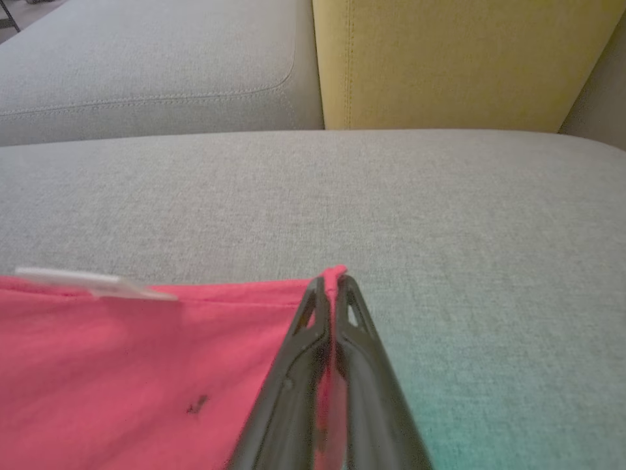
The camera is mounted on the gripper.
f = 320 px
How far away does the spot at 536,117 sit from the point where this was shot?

Roughly 38.4 cm.

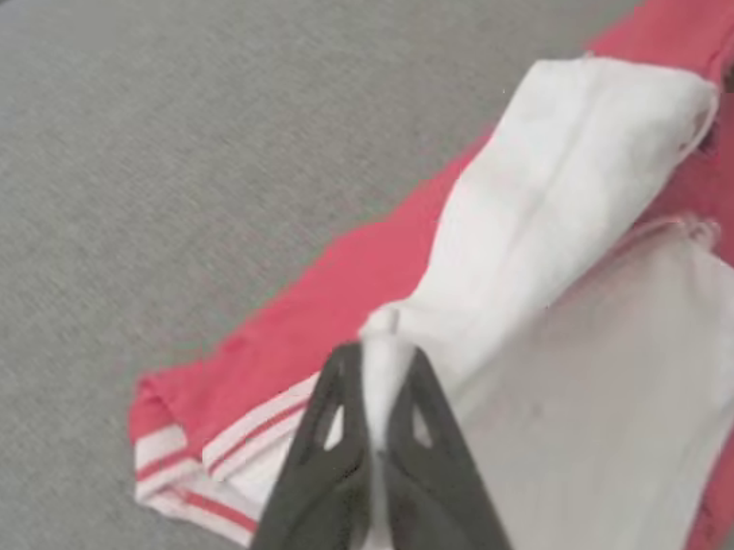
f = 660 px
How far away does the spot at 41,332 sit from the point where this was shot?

Roughly 22.1 cm.

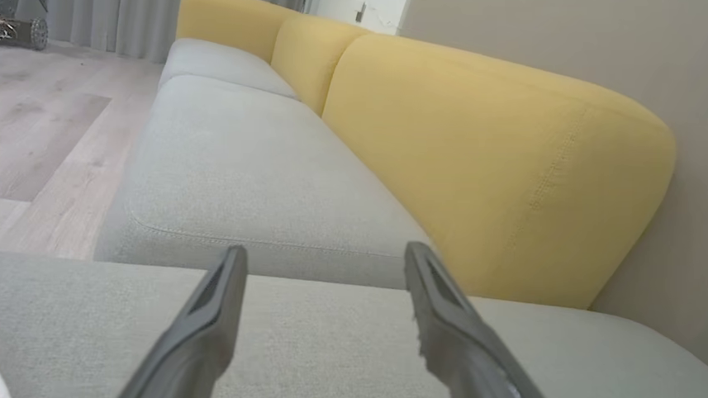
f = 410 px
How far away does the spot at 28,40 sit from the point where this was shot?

Roughly 246.1 cm.

